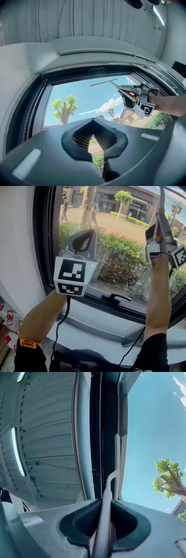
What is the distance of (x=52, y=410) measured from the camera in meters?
1.112

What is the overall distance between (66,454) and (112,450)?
4.328 feet

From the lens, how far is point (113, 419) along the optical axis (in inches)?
7.71

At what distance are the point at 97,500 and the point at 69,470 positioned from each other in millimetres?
1496

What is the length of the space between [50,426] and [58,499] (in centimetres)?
191.3

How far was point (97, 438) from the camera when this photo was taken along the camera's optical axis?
213 millimetres

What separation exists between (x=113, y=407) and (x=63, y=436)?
4.273 ft

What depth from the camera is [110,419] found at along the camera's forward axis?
0.642 feet

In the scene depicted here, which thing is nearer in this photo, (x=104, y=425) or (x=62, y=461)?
(x=104, y=425)

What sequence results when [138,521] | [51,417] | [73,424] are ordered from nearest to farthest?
1. [138,521]
2. [73,424]
3. [51,417]

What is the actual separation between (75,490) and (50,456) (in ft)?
3.174

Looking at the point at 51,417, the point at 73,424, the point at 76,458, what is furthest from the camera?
the point at 51,417

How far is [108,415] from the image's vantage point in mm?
192

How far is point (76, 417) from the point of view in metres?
0.193

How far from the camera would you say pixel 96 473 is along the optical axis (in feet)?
0.852

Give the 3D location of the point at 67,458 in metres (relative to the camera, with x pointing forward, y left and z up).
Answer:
(1.413, 0.531, 0.129)

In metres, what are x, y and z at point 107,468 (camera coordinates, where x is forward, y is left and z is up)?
(0.251, -0.053, -0.014)

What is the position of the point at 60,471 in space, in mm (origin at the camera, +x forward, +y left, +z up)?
(1548, 734, -140)

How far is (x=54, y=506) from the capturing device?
83.79 inches

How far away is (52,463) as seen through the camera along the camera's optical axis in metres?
1.507

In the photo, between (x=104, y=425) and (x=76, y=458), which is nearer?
(x=104, y=425)

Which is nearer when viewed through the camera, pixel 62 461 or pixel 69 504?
pixel 62 461

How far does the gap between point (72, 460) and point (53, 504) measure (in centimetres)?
184.8
